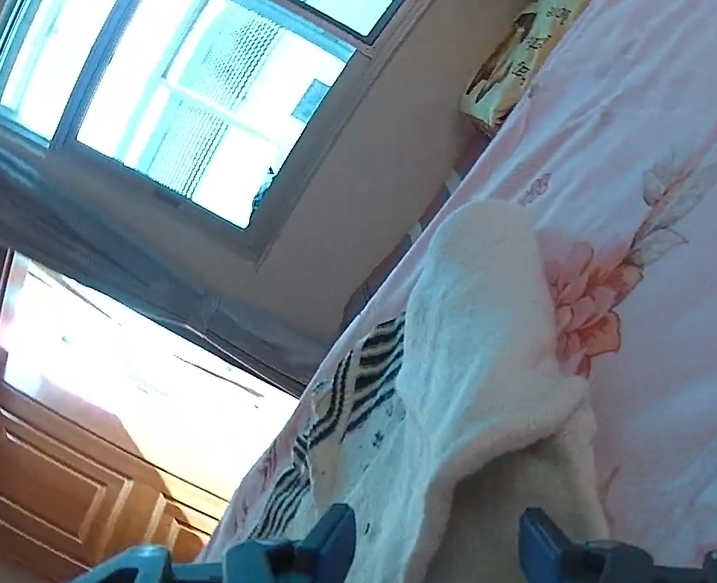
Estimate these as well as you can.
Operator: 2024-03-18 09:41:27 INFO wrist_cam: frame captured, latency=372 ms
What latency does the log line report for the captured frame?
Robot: The log line reports a latency of 372 ms.
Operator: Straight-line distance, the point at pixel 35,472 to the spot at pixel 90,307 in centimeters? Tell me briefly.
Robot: About 110 centimeters.
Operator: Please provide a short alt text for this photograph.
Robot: A tilted view from a gripper shows a cream cloth with dark stripes lying on pink floral bedding in a sunlit room.
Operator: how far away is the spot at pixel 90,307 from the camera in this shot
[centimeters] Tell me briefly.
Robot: Somewhere near 301 centimeters.
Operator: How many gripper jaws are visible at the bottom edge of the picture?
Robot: Two jaws.
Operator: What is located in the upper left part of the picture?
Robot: A window with bright daylight coming through it is located there.
